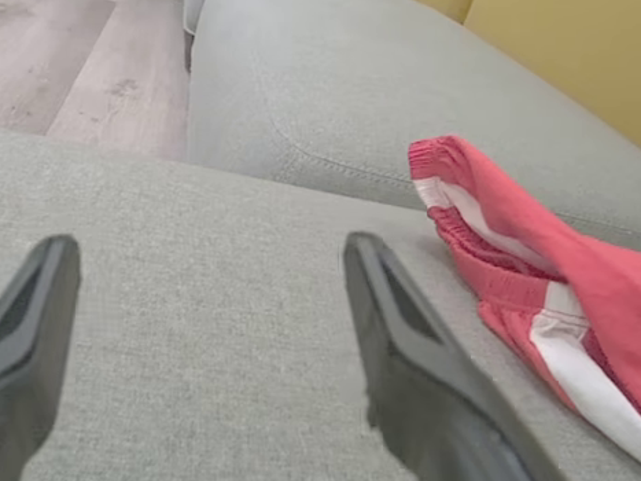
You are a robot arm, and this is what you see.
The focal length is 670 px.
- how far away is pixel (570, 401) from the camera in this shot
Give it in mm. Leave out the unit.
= 293
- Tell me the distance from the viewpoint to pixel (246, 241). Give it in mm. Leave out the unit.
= 335
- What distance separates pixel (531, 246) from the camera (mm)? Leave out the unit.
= 322
